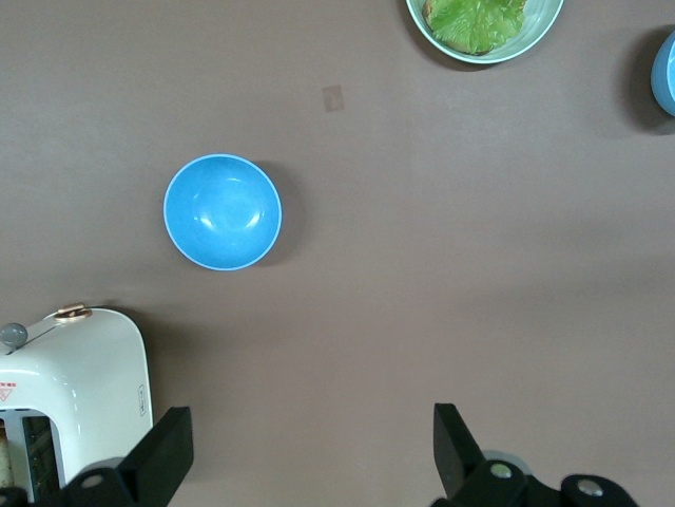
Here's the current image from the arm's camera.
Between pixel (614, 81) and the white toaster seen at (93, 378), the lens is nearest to the white toaster seen at (93, 378).
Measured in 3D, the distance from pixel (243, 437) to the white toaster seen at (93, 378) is 238 mm.
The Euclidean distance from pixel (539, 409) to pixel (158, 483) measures 614 mm.
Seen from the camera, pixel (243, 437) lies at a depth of 582 mm.
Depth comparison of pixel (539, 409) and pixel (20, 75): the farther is pixel (539, 409).
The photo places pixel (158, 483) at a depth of 123 mm.
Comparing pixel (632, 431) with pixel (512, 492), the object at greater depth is pixel (632, 431).
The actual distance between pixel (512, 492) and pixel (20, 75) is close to 631 mm.
